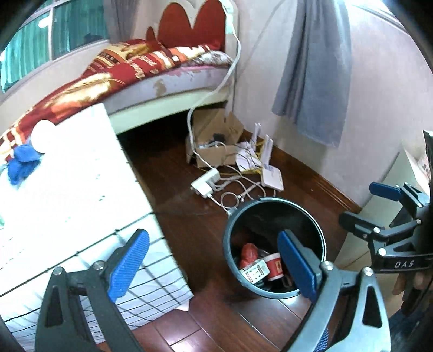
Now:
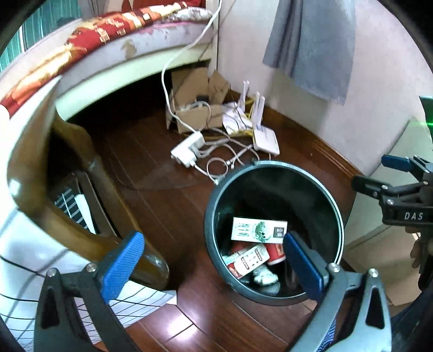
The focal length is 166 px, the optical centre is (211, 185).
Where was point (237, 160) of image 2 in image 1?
[246, 194]
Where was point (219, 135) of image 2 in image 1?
[232, 172]
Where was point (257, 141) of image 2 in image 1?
[264, 178]
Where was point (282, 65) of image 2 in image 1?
[288, 114]
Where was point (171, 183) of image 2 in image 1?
[189, 210]
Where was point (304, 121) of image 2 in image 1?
[306, 160]
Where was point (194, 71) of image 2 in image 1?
[212, 111]
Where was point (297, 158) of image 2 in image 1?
[298, 194]
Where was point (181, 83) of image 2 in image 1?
[201, 121]
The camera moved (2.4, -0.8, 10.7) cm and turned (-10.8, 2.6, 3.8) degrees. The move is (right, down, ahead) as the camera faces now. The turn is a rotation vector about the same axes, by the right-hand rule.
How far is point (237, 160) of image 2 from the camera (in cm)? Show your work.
Match in image 1: (246, 194)
Lens distortion: small
Without the rotation = (246, 194) rotated by (10.8, -2.6, -3.8) degrees = (238, 161)
Parallax in x = 238 - 237 = 1 px, too small to triangulate
Depth by eye ~ 61.2 cm
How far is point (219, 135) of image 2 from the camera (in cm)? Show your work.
Match in image 1: (232, 172)
Lens distortion: small
Without the rotation = (232, 172) rotated by (10.8, -2.6, -3.8) degrees = (223, 139)
Parallax in x = 223 - 219 = 4 px, too small to triangulate
Depth by eye ~ 68.4 cm
